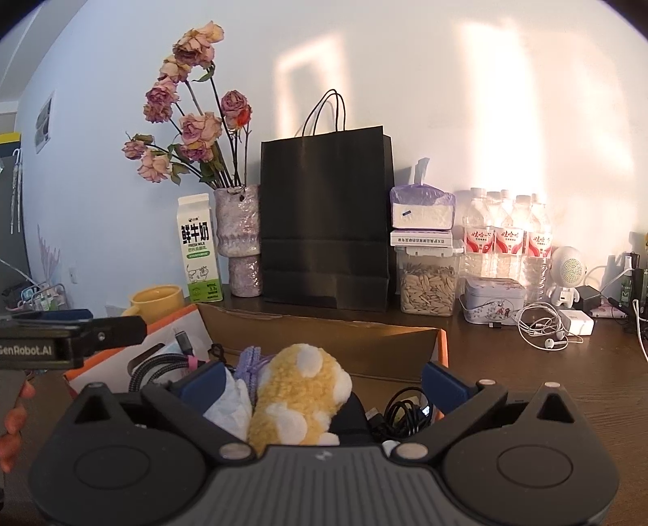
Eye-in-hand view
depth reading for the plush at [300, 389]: 19 cm
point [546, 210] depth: 47 cm
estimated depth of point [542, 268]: 48 cm
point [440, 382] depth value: 11 cm
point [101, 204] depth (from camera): 95 cm
